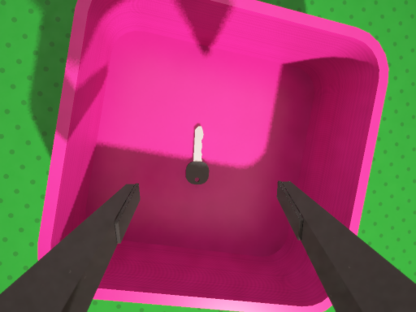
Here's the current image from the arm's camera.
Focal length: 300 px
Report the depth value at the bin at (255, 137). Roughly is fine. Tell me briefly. Around 26 cm.
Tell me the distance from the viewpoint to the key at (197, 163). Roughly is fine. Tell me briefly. Somewhere near 25 cm.
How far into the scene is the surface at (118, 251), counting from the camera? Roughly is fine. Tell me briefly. Depth: 23 cm.
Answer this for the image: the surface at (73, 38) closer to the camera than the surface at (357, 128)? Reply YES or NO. YES
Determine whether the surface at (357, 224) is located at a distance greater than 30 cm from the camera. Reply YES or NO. NO
